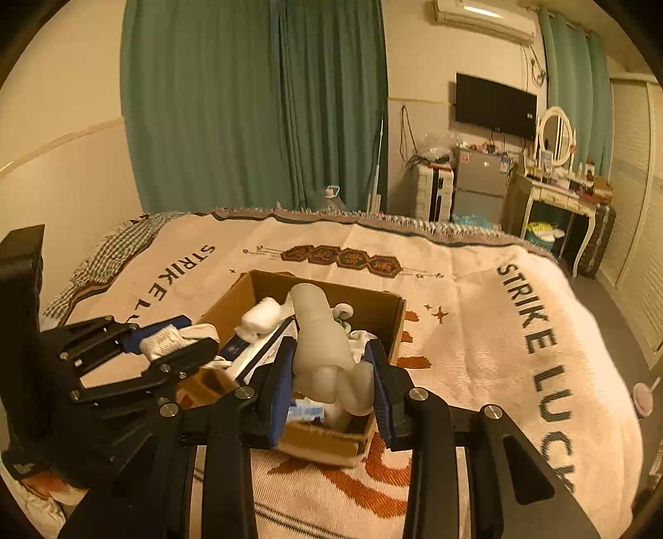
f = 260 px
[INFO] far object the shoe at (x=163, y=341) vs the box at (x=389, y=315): the box
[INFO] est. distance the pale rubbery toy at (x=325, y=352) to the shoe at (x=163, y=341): 11.3 centimeters
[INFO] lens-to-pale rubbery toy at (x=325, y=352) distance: 10.9 centimeters
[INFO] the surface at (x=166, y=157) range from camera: 97.4 centimeters
